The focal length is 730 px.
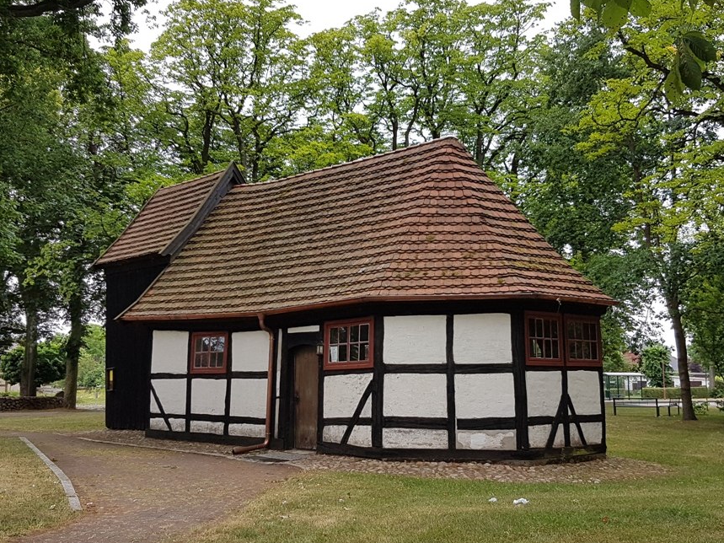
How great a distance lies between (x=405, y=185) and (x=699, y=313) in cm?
1316

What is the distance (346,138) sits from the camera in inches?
1157

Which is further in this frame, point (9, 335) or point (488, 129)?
point (9, 335)

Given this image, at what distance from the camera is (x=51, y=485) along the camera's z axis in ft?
32.3

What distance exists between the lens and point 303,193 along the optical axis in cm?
1785

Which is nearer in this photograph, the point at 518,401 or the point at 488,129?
the point at 518,401

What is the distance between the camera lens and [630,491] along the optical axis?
9970mm

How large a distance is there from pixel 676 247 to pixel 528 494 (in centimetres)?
1352

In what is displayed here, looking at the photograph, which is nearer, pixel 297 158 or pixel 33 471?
pixel 33 471

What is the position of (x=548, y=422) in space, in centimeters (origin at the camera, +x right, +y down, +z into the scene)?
(329, 267, 1287)

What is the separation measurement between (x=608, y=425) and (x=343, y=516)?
16.5 metres

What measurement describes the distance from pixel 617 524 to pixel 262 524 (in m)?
3.58

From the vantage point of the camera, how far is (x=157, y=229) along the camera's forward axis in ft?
65.5

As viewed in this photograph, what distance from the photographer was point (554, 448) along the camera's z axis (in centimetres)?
1284

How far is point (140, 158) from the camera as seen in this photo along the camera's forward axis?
29.2 meters

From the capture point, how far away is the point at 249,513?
8.18 meters

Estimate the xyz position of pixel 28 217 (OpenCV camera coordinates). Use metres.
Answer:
(-13.48, -2.20, 29.15)

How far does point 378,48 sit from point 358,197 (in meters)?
14.3

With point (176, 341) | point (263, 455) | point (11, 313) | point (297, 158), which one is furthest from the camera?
point (11, 313)

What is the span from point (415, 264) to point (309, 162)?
16.2 m

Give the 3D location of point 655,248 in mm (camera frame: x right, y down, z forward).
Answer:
(8375, -662, 20914)

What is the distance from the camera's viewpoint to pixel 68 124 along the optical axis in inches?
1219

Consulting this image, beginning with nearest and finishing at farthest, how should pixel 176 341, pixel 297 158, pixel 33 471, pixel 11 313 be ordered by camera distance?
pixel 33 471 < pixel 176 341 < pixel 297 158 < pixel 11 313
